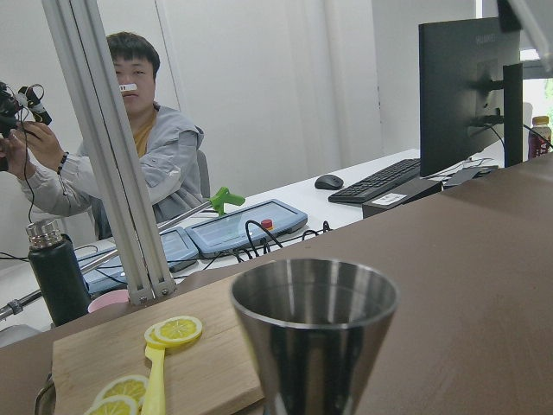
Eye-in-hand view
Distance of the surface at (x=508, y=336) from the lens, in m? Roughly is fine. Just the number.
0.42
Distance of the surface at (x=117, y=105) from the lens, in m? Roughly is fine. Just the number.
0.54
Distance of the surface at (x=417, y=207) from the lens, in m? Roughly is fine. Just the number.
0.80
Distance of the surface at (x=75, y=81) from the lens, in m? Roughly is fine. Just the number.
0.51
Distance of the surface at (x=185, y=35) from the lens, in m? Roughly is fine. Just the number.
2.39
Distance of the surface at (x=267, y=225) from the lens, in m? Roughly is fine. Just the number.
1.02
